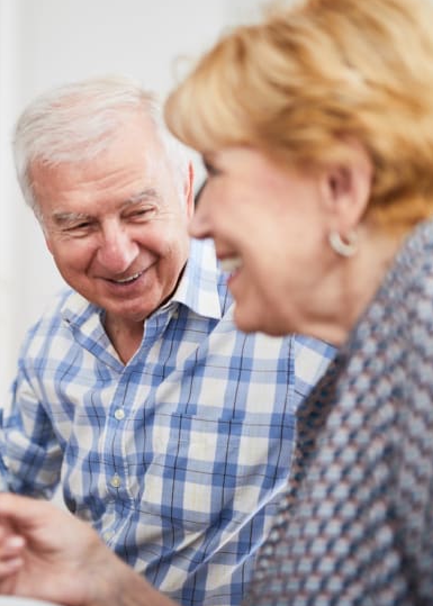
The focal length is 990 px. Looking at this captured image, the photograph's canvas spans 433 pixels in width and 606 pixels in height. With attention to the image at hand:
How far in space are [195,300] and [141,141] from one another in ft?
0.87

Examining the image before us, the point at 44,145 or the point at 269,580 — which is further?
the point at 44,145

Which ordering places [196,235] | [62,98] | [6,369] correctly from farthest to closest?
[6,369] > [62,98] > [196,235]

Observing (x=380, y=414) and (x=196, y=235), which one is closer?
(x=380, y=414)

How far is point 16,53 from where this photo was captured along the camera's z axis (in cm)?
316

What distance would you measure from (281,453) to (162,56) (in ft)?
7.17

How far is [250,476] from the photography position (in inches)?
58.5

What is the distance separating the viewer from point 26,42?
3.20 meters

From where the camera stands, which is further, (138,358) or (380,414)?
(138,358)

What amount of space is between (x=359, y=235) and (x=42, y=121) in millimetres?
746

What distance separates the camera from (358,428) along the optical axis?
34.8 inches

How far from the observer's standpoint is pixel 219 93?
0.96 meters

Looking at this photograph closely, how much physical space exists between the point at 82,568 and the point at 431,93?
643 millimetres

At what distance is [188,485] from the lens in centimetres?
151

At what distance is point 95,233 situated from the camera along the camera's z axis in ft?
5.24

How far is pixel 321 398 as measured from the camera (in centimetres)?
109

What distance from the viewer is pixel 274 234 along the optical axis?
962mm

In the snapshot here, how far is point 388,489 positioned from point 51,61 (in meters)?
2.62

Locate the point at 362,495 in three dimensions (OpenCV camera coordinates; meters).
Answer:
(0.13, 0.17, 0.87)

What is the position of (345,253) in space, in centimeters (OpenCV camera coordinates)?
(12, -5, 95)

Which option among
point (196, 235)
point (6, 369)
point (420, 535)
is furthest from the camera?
point (6, 369)

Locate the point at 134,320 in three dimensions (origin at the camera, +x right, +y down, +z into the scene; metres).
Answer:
(-0.14, 0.03, 1.65)

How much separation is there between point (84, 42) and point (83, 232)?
6.02 ft
